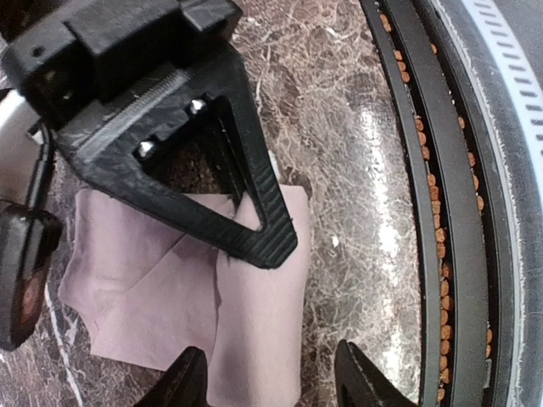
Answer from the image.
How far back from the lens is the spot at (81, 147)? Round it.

7 cm

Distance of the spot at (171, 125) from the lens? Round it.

8 cm

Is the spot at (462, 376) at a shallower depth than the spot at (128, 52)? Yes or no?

no

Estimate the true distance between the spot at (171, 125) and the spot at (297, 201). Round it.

6 cm

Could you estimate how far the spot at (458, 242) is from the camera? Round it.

13 cm

